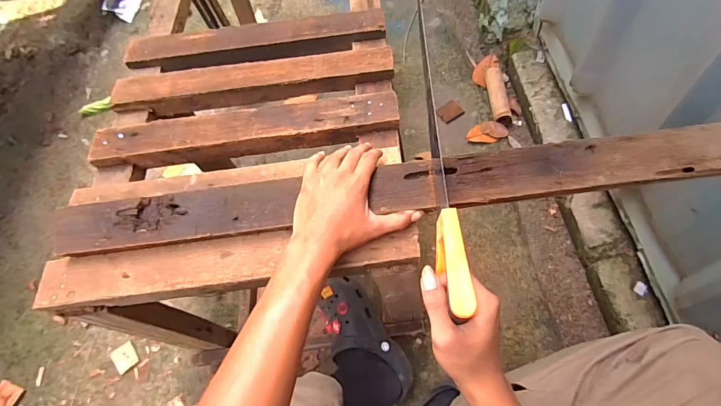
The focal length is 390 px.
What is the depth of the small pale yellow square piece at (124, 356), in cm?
85.7
